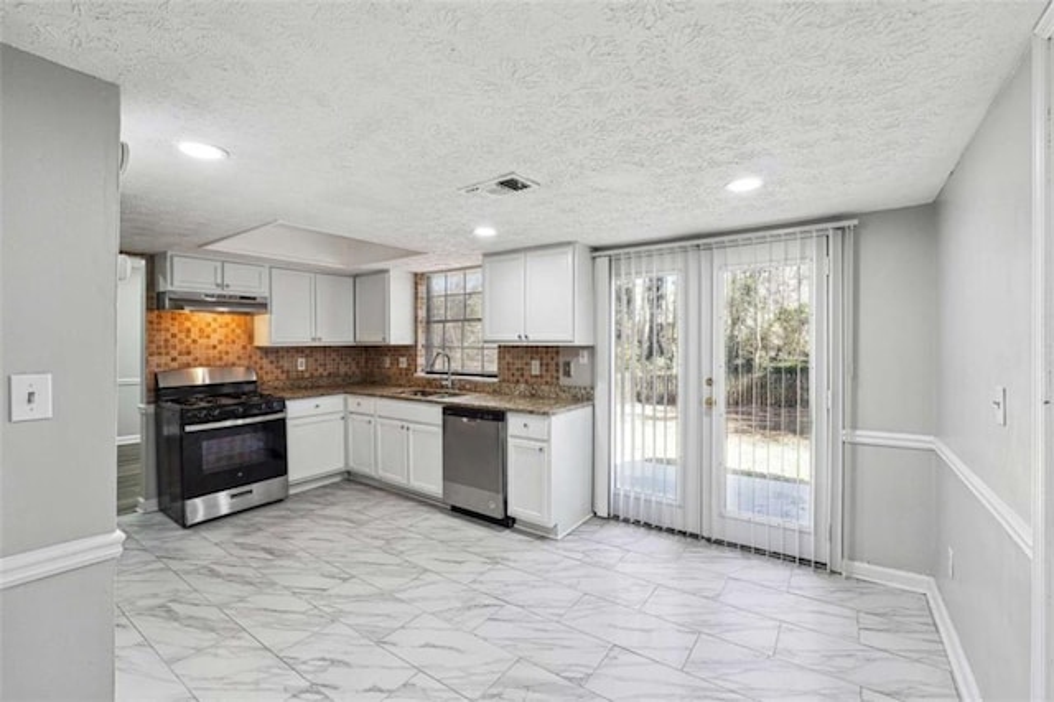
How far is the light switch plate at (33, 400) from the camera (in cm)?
134.3
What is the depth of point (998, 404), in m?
1.579
